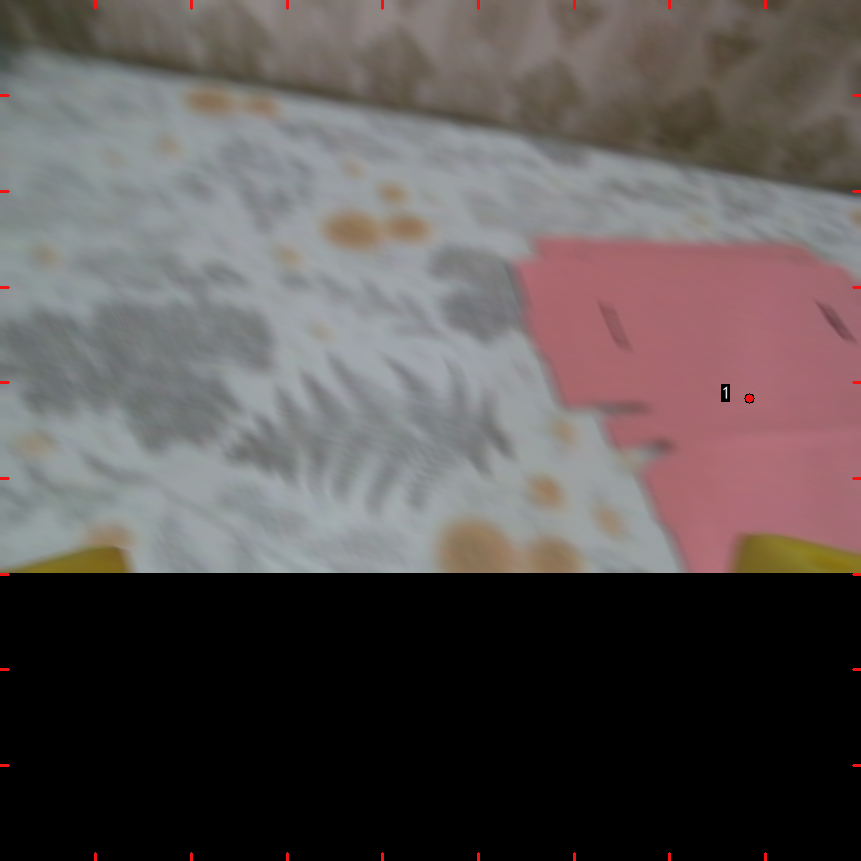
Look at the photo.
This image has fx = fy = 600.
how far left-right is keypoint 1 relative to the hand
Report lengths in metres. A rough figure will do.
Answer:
Right by 0.22 metres
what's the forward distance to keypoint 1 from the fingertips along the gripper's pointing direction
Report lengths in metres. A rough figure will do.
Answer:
0.28 metres
